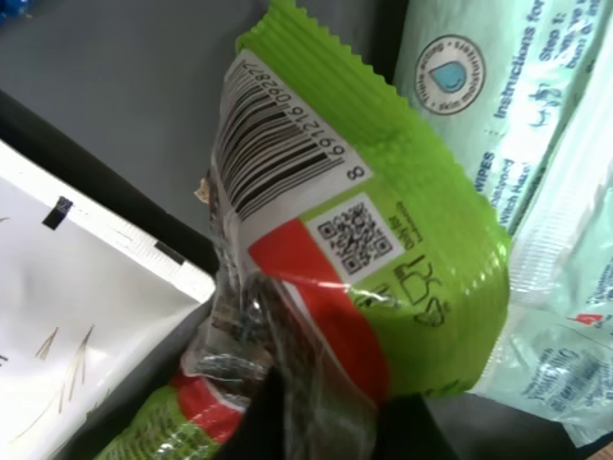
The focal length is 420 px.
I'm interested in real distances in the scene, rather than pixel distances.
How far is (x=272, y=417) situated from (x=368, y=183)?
0.042 meters

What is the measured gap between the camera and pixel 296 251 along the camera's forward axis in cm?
7.1

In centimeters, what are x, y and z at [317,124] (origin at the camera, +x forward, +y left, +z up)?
(7.7, -0.2, 1.9)

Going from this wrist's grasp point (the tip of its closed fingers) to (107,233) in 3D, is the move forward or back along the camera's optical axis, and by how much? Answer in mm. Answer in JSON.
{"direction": "forward", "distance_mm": 42}

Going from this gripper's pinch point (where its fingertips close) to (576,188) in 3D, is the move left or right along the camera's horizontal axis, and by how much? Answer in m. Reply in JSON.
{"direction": "right", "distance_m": 0.063}

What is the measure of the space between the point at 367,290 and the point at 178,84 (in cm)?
9.3

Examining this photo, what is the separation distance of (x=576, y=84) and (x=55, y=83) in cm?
14.1

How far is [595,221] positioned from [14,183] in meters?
0.166

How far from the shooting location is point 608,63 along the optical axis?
0.291 ft

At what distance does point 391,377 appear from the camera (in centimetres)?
7.0

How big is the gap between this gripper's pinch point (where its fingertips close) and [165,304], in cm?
7.3

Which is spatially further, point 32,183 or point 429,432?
point 32,183

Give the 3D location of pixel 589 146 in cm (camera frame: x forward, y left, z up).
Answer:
(9.5, -6.8, 2.0)

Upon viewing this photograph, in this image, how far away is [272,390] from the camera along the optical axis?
7.4 cm

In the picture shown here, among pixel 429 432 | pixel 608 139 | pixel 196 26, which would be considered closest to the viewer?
pixel 429 432

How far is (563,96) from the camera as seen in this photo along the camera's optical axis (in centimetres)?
9.2

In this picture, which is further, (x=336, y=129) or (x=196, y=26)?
(x=196, y=26)

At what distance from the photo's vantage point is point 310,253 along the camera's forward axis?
7.0cm

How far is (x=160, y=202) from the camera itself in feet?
0.451

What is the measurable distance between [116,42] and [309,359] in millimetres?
107

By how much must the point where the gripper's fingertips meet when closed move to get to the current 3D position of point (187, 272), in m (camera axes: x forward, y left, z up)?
(0.046, 0.045, 0.020)

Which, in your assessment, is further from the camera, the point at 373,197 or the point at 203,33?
the point at 203,33

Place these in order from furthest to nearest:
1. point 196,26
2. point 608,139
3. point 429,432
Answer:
1. point 196,26
2. point 608,139
3. point 429,432

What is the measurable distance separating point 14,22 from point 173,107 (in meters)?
0.048

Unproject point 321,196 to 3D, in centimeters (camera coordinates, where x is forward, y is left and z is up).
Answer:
(7.3, -0.3, 0.6)

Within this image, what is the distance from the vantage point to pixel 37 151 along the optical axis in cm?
13.3

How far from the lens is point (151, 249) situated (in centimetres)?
13.8
